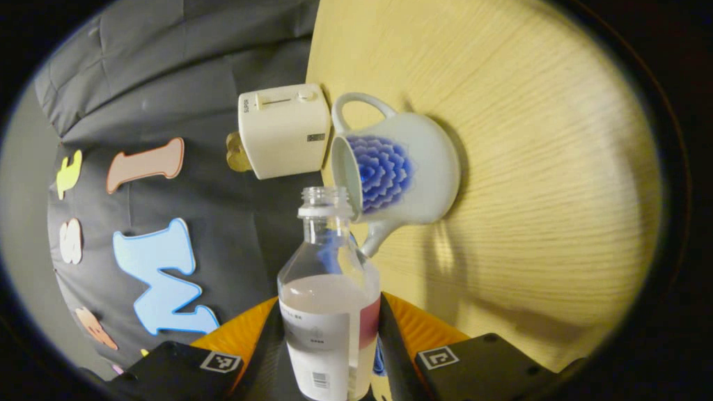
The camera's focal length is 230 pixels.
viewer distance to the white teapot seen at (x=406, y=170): 0.108 meters
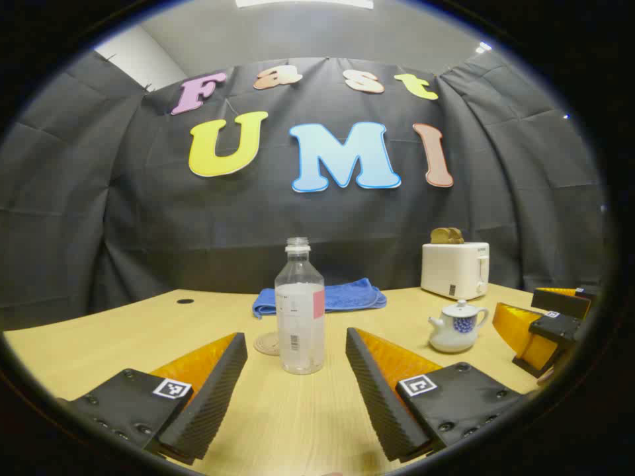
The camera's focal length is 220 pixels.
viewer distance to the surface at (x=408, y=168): 0.737 meters
